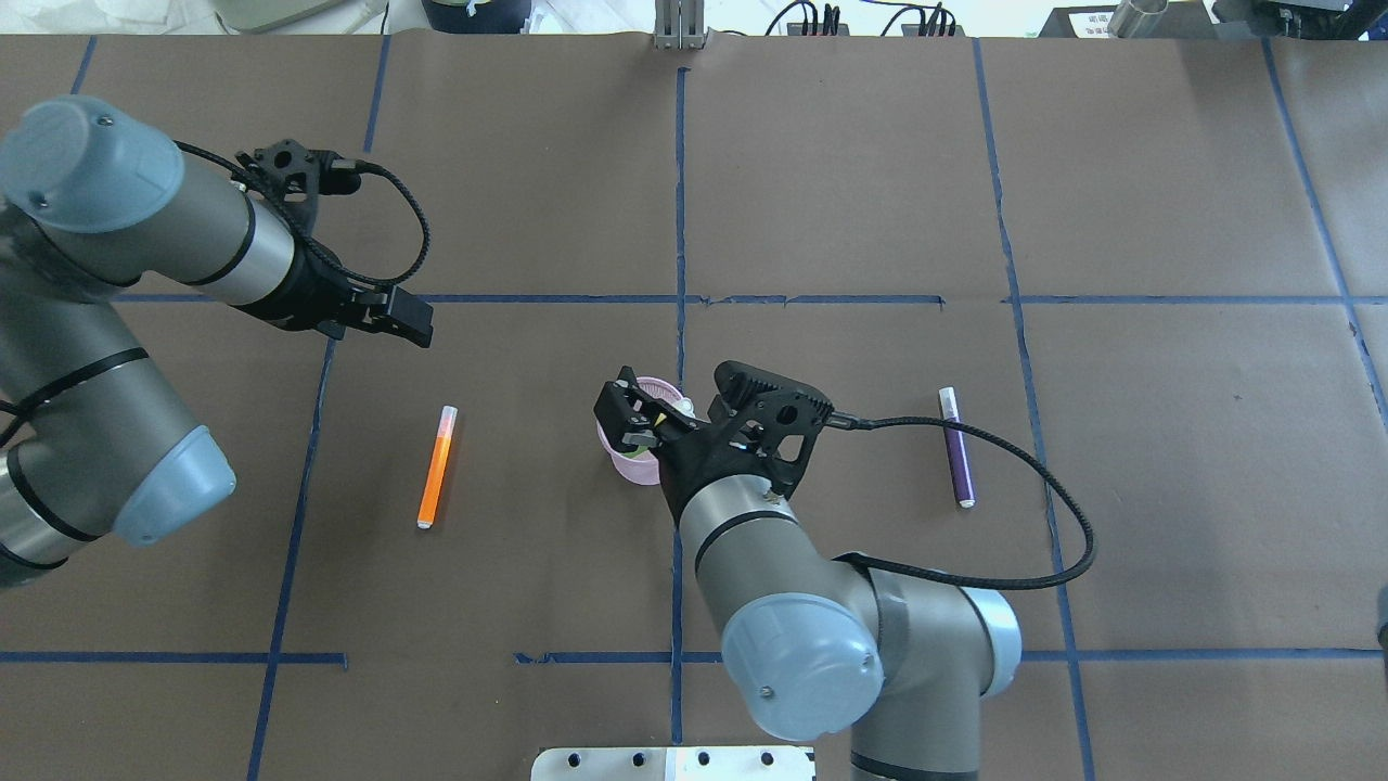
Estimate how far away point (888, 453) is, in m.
0.831
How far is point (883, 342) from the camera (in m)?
0.884
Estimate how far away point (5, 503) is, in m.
0.443
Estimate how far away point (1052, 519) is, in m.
0.812
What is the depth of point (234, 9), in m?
1.121
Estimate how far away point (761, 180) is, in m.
0.958
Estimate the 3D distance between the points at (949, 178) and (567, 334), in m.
0.523
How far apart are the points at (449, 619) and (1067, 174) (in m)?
0.909
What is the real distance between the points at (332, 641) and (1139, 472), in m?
0.864
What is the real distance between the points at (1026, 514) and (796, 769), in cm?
35.7
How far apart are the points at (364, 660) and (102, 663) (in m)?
0.255
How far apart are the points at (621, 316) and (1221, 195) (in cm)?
76.5
